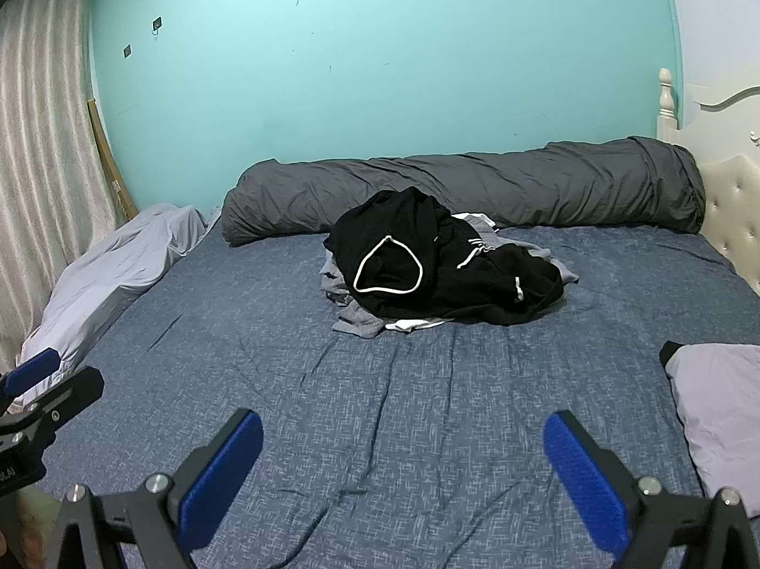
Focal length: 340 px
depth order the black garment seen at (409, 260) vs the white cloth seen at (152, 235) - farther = The white cloth.
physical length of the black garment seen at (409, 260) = 18.3 inches.
